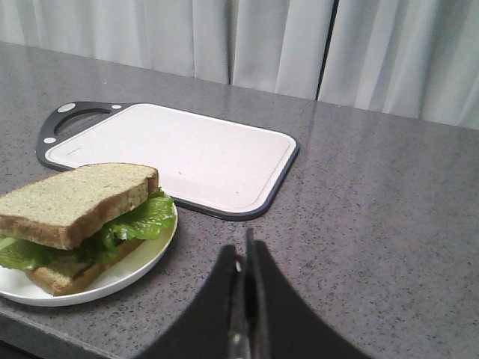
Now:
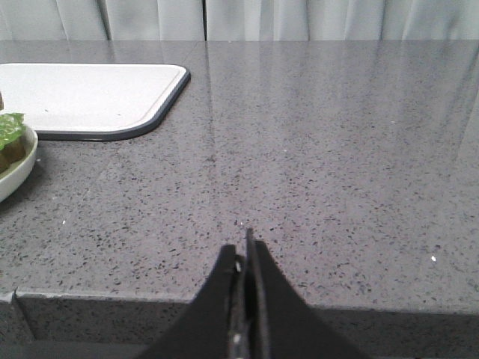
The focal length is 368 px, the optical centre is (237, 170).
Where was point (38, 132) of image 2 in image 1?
[174, 199]
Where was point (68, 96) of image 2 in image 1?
[196, 157]
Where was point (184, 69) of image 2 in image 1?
[294, 142]
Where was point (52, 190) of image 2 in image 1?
[183, 267]
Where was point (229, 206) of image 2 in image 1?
hidden
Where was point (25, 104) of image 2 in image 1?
[164, 160]
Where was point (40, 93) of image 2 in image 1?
[174, 149]
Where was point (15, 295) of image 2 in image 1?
out of view
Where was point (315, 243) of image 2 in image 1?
out of view
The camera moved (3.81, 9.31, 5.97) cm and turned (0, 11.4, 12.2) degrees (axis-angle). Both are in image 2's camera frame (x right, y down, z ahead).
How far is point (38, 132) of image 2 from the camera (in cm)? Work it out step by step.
Match in image 1: (174, 199)
Lens distortion: small
Without the rotation = (174, 199) rotated by (0, -11.4, -12.2) degrees = (104, 222)
Parallax in y = 222 - 132 = 90 px
Pixels from centre = 222 - 170 = 52 px
Depth = (focal length * move down - pixels from centre * move ahead) / parallax = (368 * 9.31 - 52 * 5.97) / 90 = (3426.08 - 310.44) / 90 = 3115.64 / 90 = 34.6 cm
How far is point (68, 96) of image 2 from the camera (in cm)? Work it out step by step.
Match in image 1: (196, 157)
Lens distortion: small
Without the rotation = (196, 157) rotated by (0, -11.4, -12.2) degrees = (118, 174)
Parallax in y = 174 - 96 = 78 px
Pixels from centre = 174 - 170 = 4 px
Depth = (focal length * move down - pixels from centre * move ahead) / parallax = (368 * 9.31 - 4 * 5.97) / 78 = (3426.08 - 23.88) / 78 = 3402.2 / 78 = 43.6 cm
